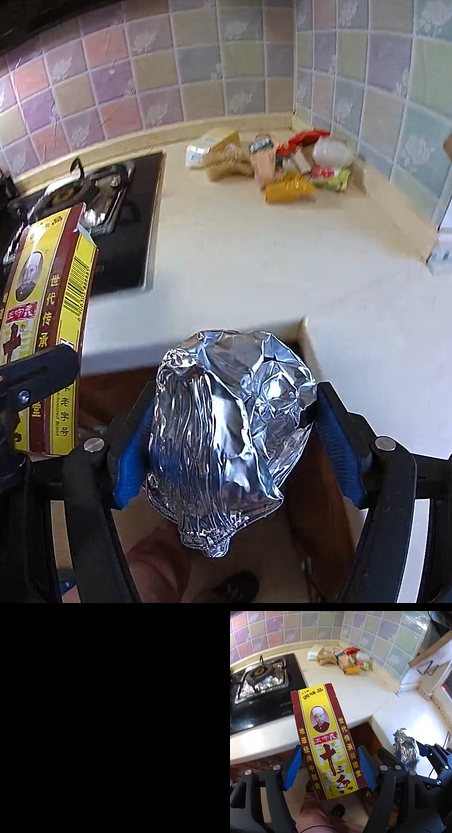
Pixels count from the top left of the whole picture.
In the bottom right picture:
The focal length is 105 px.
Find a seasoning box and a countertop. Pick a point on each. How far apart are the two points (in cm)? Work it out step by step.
Seasoning box: pixel (326, 740), depth ≈ 11.4 cm
Countertop: pixel (351, 693), depth ≈ 36.3 cm
Difference across the image ≈ 14.1 cm
Depth difference = 36.3 - 11.4 = 24.9 cm
Straight-line distance = √(difference across the image² + depth difference²) = √(14.1² + 24.9²) = 28.6 cm
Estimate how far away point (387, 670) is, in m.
0.40
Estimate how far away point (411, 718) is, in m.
0.34
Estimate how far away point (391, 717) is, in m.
0.33
